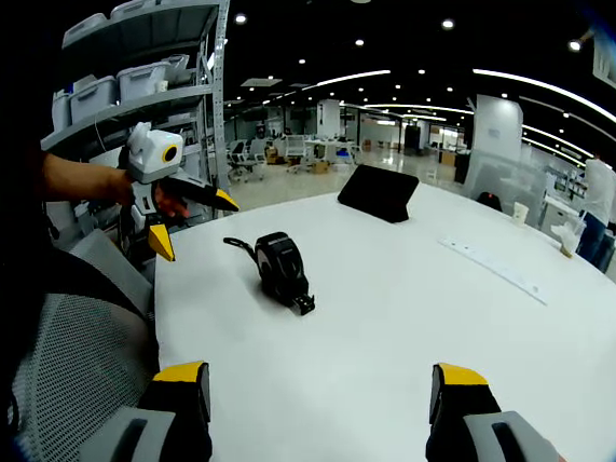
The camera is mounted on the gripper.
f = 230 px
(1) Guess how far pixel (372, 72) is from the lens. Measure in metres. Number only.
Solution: 3.943
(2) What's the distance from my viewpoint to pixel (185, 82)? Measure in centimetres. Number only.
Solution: 180.1
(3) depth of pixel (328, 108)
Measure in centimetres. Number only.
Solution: 502.7
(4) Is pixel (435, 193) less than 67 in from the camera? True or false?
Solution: true
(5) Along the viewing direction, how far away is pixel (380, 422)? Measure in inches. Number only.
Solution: 5.7
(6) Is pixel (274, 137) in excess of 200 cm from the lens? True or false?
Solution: true
